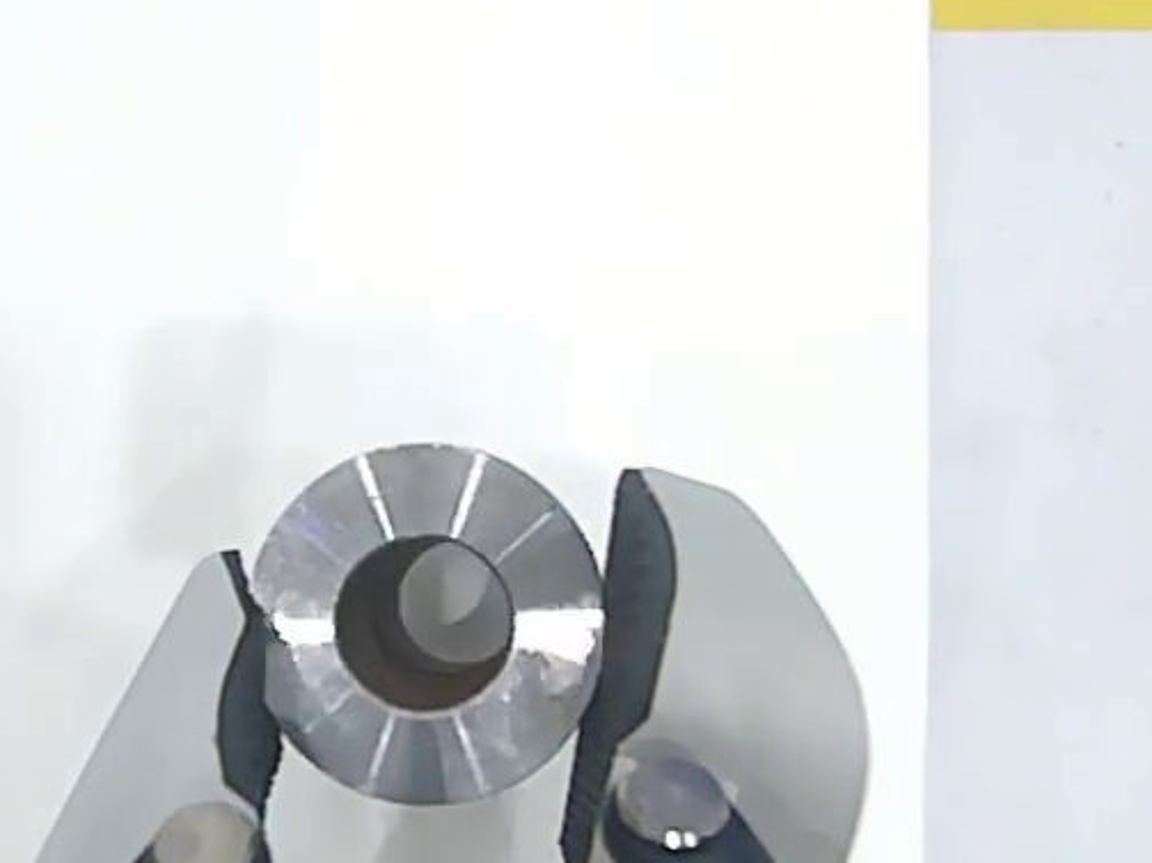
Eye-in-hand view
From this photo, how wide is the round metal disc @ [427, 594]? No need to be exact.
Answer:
Just about 3 cm.
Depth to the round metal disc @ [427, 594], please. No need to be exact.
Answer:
The camera is 11 cm from the round metal disc @ [427, 594].
